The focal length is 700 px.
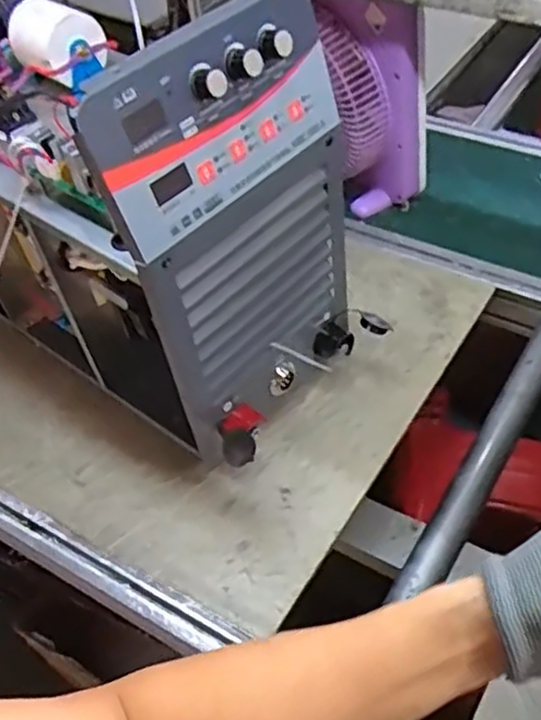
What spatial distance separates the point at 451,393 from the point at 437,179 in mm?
390

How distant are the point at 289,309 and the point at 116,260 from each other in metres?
0.22

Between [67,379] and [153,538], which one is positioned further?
[67,379]

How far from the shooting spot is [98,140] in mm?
538

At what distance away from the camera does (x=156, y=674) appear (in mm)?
367

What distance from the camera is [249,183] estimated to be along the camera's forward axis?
2.116 feet

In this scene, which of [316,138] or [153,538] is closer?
[316,138]

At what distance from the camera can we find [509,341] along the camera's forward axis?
1252 millimetres

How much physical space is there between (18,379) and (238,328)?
0.41m

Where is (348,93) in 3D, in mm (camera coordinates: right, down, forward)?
(118, -385, 1059)

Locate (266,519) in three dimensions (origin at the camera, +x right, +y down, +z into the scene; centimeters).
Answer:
(-0.3, 18.6, 79.6)

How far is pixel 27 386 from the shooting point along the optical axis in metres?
0.98

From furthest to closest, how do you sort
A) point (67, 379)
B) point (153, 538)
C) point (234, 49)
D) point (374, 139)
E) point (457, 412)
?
1. point (457, 412)
2. point (374, 139)
3. point (67, 379)
4. point (153, 538)
5. point (234, 49)

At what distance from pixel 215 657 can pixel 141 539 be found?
0.46m

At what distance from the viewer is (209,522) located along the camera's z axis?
80.8cm

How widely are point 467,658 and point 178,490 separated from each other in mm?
562

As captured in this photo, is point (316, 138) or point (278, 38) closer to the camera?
point (278, 38)

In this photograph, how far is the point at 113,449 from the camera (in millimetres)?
894

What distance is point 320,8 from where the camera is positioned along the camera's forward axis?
93.8cm

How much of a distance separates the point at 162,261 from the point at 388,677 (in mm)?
387

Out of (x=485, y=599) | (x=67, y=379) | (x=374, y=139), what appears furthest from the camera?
(x=374, y=139)

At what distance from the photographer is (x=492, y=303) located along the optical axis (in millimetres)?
1016

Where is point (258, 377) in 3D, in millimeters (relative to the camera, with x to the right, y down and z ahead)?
(-11, 23, 792)
